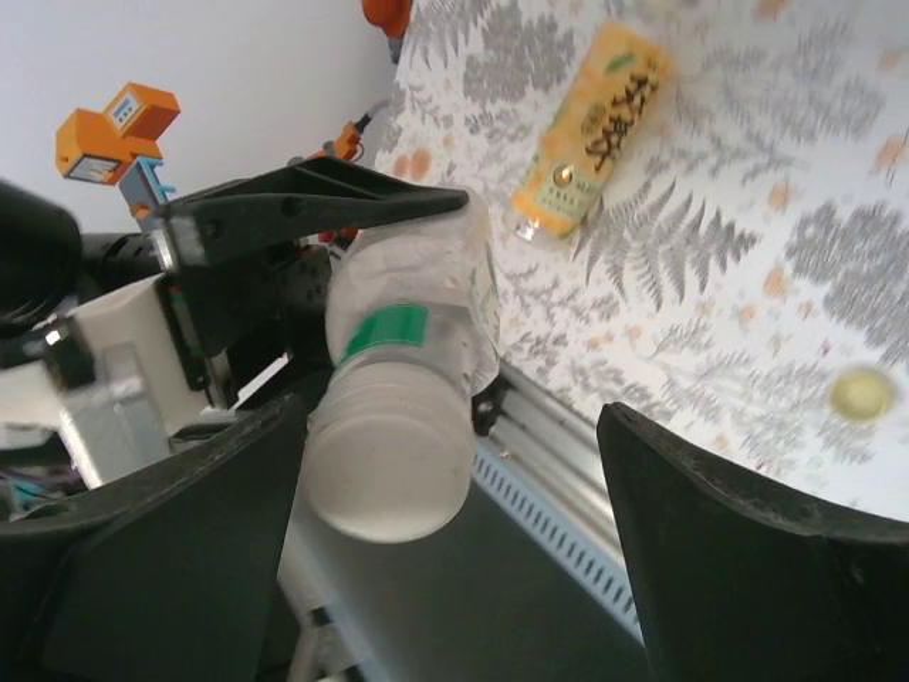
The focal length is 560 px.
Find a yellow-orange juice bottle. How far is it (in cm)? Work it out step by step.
Pixel: (594, 128)
Edge pixels: (556, 113), (620, 150)
Size in the image = √((620 − 556)² + (150 − 113)²) = 74 px
Physical size ≈ 5.8 cm
Distance = focal length × physical size / size in the image = 560 × 5.8 / 74 = 43.9 cm
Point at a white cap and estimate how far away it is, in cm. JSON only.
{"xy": [391, 462], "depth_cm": 12.6}
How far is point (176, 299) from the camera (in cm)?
21.0
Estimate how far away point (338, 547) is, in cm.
82.6
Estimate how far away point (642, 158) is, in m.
0.45
